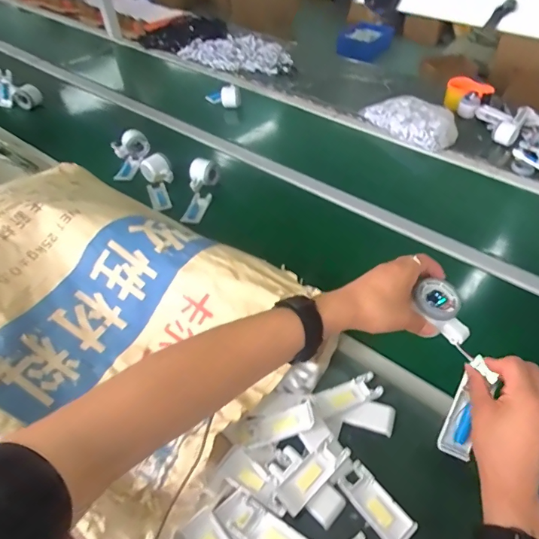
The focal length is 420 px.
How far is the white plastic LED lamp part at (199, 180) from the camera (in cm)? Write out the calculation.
Edge pixels: (206, 158), (194, 224)
Real size: about 15.7 cm
Size in pixels = sqrt((206 - 194)^2 + (224 - 158)^2) = 67 px
Distance from the camera = focal length * real size / size in pixels = 420 * 15.7 / 67 = 98.4 cm
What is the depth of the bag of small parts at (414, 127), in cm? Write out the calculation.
Edge pixels: (364, 107), (456, 140)
Real size: about 28.2 cm
Size in pixels = sqrt((456 - 364)^2 + (140 - 107)^2) = 98 px
Distance from the camera = focal length * real size / size in pixels = 420 * 28.2 / 98 = 120.9 cm
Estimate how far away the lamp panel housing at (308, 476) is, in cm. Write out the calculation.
Edge pixels: (345, 449), (287, 512)
Real size: about 11.0 cm
Size in pixels = sqrt((345 - 287)^2 + (512 - 449)^2) = 86 px
Distance from the camera = focal length * real size / size in pixels = 420 * 11.0 / 86 = 53.7 cm
